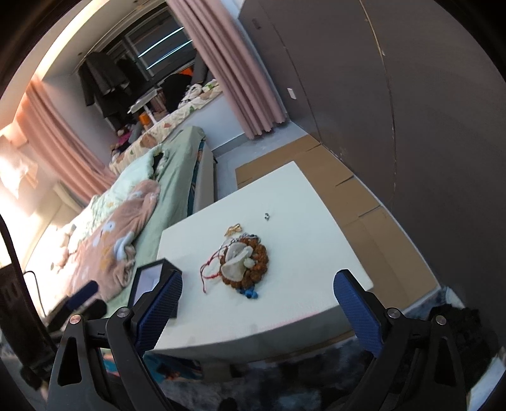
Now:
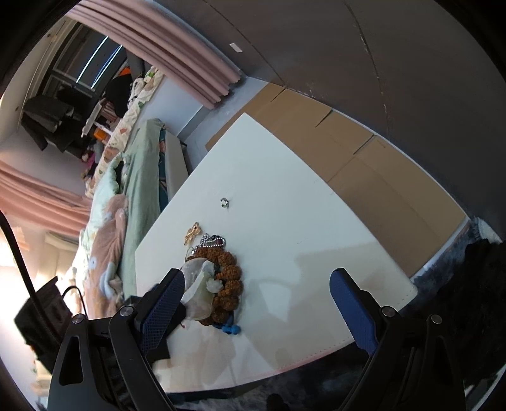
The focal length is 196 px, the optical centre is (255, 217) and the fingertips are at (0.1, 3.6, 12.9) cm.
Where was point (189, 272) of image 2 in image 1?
[232, 251]
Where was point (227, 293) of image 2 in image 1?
[258, 268]
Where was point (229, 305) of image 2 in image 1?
[256, 277]
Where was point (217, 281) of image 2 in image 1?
[253, 259]
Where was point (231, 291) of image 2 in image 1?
[261, 268]
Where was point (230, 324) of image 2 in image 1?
[251, 290]
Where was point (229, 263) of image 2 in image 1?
[263, 252]
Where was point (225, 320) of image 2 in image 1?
[250, 287]
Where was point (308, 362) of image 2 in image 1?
[302, 321]
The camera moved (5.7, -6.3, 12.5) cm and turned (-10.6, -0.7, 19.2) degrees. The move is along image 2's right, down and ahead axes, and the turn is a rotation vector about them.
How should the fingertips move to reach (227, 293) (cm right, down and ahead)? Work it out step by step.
Match in image 1: (258, 268)
Lens distortion: small
Without the rotation = (258, 268) rotated by (10.6, 0.7, -19.2) degrees = (270, 227)
Shift in y = 227 - 293 = -66 px
Pixels from centre = 227 - 217 = 10 px
Depth = (focal length * move down - pixels from centre * move ahead) / shift = (196 * (-6.3) - 10 * 12.5) / (-66) = (-1234.8 - 125) / (-66) = -1359.8 / (-66) = 20.6 cm
Right of the camera ≈ -3.2 cm
Down from the camera ≈ 8.4 cm
Offset = (right, down, depth) - fingertips = (-3.2, 8.4, 20.6) - (0.1, 3.6, 12.9) = (-3.3, 4.8, 7.7) cm
Between the fingers? no
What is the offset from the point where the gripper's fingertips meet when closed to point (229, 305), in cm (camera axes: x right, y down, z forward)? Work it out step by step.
Match in image 1: (256, 277)
Lens distortion: too large to triangulate
Depth by eye ≈ 19.6 cm
Right of the camera ≈ -2.8 cm
Down from the camera ≈ 9.5 cm
Offset = (right, down, depth) - fingertips = (-2.8, 9.5, 19.6) - (0.1, 3.6, 12.9) = (-2.9, 5.9, 6.7) cm
Between the fingers? no
